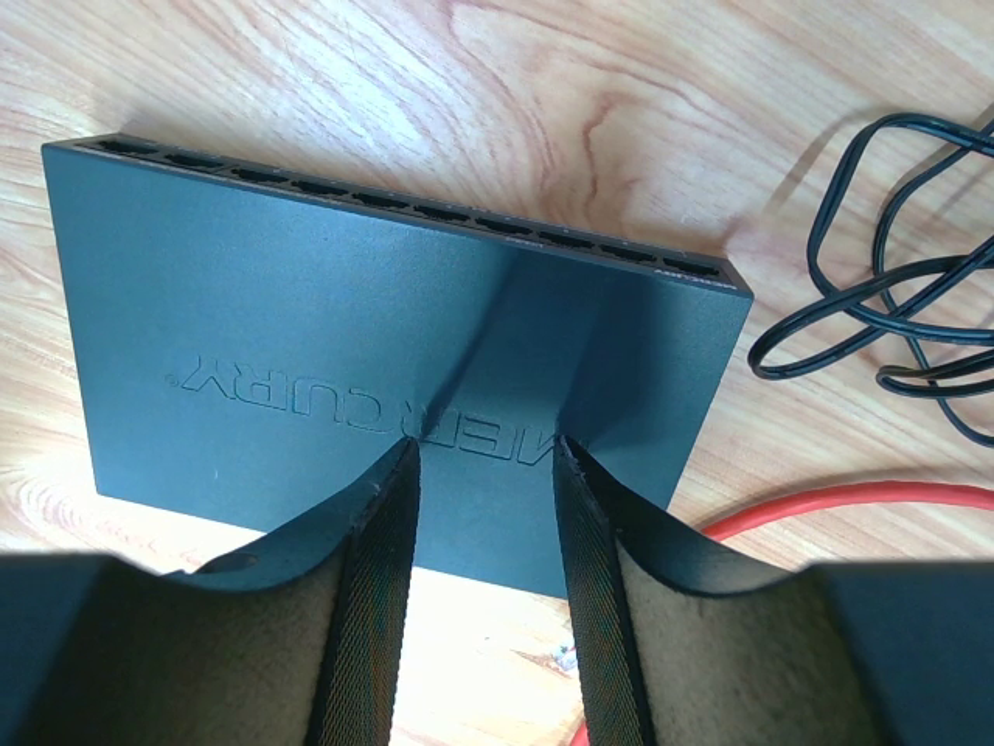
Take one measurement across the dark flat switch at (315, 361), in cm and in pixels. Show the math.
Real size: about 15.6 cm
Edges: (69, 311), (694, 440)
Apparent size = sqrt((694 - 69)^2 + (440 - 311)^2) = 638 px
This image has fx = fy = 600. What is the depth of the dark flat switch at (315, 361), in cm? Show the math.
Depth = focal length * real size / apparent size = 600 * 15.6 / 638 = 14.7 cm
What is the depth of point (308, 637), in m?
0.059
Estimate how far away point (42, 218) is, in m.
0.165
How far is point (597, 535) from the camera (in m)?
0.090
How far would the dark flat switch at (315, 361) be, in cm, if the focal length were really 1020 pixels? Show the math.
Depth = focal length * real size / apparent size = 1020 * 15.6 / 638 = 24.9 cm
